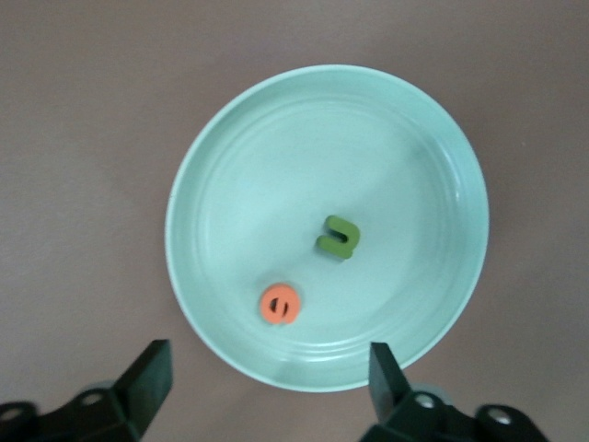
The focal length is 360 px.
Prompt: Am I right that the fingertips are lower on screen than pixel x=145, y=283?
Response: yes

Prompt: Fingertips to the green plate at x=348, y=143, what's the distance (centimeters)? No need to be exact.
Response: 13 cm

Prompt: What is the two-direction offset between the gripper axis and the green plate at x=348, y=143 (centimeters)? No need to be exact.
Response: right 4 cm / up 10 cm

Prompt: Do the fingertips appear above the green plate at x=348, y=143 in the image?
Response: no

